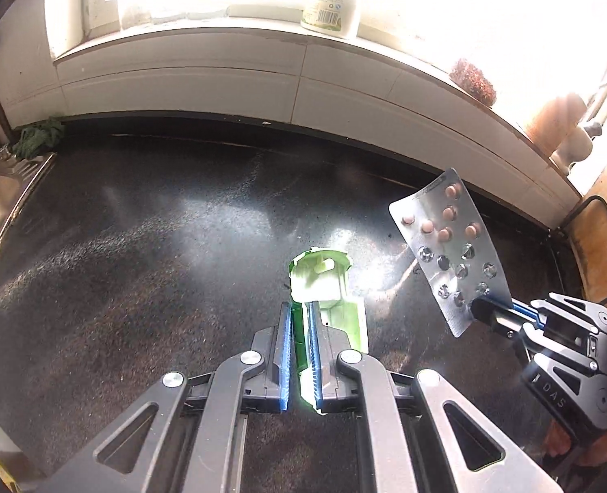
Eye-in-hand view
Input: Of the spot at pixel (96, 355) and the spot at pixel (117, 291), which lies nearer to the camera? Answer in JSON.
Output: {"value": "spot at pixel (96, 355)"}
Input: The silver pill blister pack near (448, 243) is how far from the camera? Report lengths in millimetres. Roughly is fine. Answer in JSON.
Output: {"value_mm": 154}
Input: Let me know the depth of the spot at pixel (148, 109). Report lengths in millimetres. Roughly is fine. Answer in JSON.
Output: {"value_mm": 290}
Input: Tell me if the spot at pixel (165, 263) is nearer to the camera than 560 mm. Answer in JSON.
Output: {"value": true}
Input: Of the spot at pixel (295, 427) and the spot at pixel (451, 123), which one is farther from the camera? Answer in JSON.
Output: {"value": "spot at pixel (451, 123)"}
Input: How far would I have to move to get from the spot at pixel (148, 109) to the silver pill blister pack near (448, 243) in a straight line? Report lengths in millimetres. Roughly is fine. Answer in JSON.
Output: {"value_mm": 425}
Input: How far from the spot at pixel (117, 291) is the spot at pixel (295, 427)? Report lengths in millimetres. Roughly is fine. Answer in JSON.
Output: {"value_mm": 215}
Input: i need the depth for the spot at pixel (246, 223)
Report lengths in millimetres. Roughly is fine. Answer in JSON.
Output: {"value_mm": 270}
